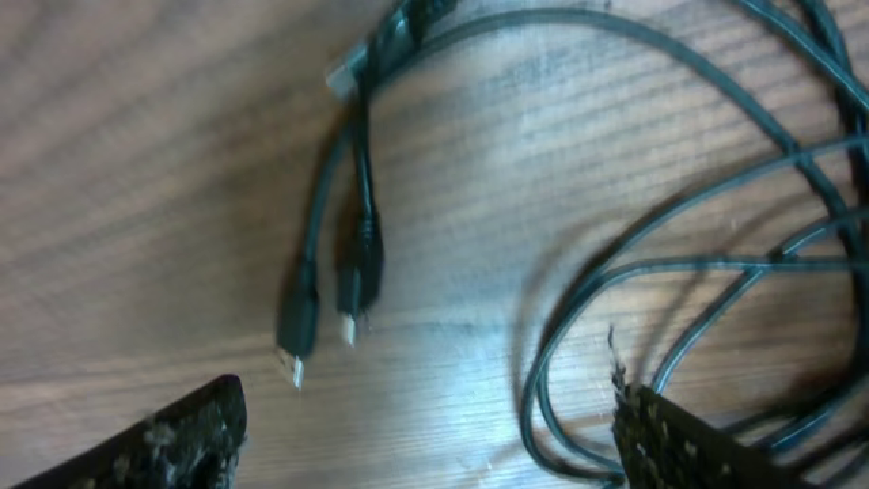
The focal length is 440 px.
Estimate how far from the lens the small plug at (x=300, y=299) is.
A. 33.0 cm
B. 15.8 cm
B. 15.8 cm
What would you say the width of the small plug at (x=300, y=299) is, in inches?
0.6 in
